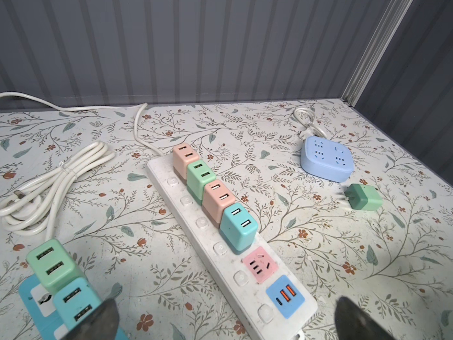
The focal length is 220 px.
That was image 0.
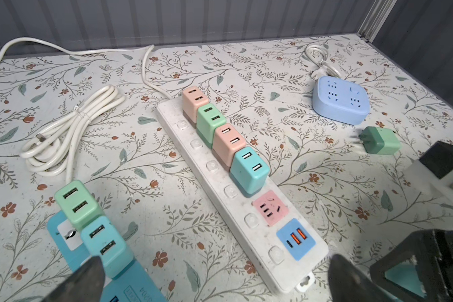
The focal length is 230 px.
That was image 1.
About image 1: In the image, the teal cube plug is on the right.
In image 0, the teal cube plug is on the right.
